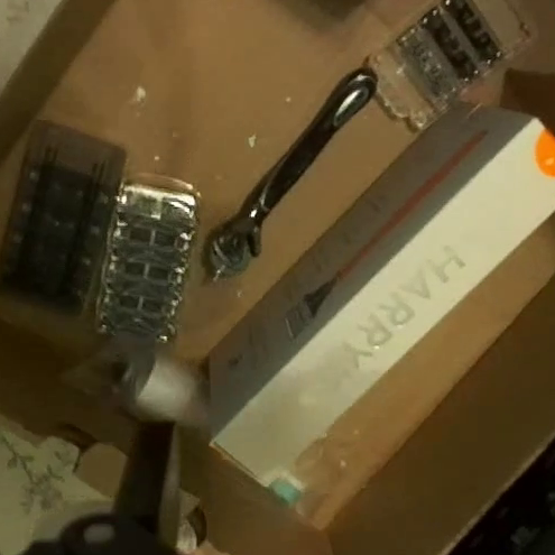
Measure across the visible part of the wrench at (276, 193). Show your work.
Physical size ≈ 13.3 cm
Endpoints: (208, 275), (377, 74)
Apparent size = sqrt((377 - 208)^2 + (275 - 74)^2) = 263 px
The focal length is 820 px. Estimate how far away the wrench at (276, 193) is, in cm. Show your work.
Distance = focal length * physical size / apparent size = 820 * 13.3 / 263 = 41.5 cm
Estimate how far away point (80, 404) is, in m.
0.43
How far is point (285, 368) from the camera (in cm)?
35.1
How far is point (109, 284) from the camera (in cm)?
43.9
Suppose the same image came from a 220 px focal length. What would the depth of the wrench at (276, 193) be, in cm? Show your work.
Distance = focal length * physical size / apparent size = 220 * 13.3 / 263 = 11.1 cm
